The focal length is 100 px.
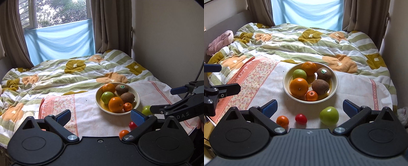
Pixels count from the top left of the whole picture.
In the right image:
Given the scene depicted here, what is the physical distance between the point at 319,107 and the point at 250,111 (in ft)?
0.900

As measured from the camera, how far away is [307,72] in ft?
1.280

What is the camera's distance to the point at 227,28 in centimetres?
94.2

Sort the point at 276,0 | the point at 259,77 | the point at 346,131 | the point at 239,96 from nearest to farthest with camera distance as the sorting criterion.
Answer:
the point at 346,131 < the point at 239,96 < the point at 259,77 < the point at 276,0

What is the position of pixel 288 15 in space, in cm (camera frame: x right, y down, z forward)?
(-30.0, -109.0, 139.2)

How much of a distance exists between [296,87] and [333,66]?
0.483 metres

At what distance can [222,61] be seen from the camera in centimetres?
74.2

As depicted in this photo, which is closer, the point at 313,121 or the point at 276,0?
the point at 313,121

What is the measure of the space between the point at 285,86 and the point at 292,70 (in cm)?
8.4

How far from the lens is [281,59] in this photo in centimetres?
82.7

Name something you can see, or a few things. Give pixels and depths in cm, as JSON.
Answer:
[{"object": "bowl", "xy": [286, 86], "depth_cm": 35.8}]

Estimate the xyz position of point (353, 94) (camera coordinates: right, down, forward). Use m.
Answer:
(0.180, 0.044, 0.356)

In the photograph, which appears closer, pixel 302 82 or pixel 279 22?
pixel 302 82

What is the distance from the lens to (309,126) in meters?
0.287

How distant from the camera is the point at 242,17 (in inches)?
44.09

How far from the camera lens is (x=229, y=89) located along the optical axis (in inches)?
4.68

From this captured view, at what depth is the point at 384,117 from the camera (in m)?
0.068

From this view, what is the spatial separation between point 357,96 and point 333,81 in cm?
11.0
